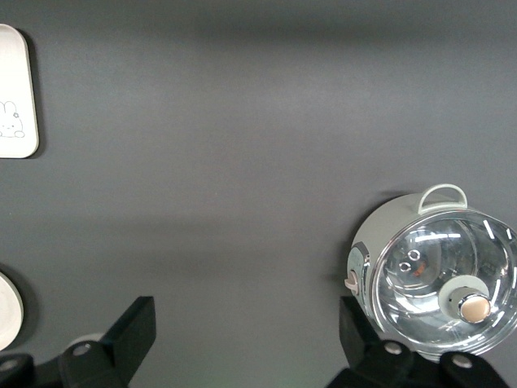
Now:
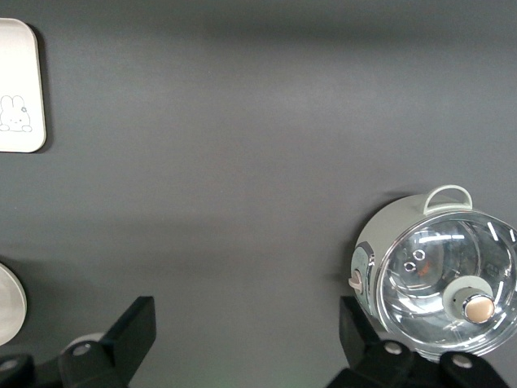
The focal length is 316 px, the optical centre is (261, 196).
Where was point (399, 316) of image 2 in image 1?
[395, 316]
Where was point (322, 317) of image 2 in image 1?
[319, 318]
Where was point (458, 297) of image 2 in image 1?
[454, 296]
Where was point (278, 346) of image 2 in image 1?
[275, 348]
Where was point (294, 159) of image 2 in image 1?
[288, 160]
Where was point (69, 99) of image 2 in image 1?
[61, 104]
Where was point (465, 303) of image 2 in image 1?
[461, 303]
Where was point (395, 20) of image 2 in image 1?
[387, 19]
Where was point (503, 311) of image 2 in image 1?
[500, 310]
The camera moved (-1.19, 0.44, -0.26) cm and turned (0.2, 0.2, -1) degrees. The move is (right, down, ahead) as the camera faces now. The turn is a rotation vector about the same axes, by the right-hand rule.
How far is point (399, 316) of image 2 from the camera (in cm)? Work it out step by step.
Match in image 1: (395, 316)
Lens distortion: small
Without the rotation = (395, 316) rotated by (-0.2, -0.2, 1) degrees = (392, 319)
Disparity in x = 392 - 399 = -7 px, too small to triangulate
Depth by eye: about 50.9 cm
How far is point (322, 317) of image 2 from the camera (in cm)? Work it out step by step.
Match in image 1: (319, 318)
Lens distortion: small
Without the rotation = (319, 318) rotated by (-0.2, -0.2, 1) degrees = (316, 320)
Disparity in x = 316 - 322 = -6 px, too small to triangulate
Depth by eye: about 62.5 cm
